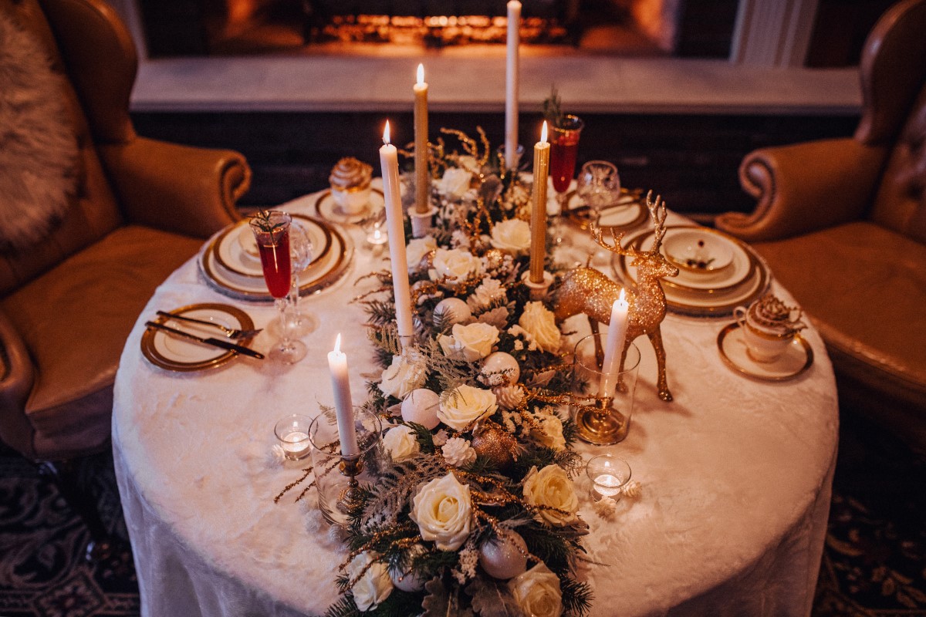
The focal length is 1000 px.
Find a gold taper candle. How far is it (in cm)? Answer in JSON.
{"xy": [540, 207], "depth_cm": 150.9}
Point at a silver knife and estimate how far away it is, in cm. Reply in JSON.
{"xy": [207, 340], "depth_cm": 167.9}
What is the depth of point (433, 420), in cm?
138.9
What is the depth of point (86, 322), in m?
2.062
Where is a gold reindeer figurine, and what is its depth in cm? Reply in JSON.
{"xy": [639, 298], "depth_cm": 152.2}
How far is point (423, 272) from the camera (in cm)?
166.6
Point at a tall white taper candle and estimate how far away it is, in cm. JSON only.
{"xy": [397, 235], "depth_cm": 144.8}
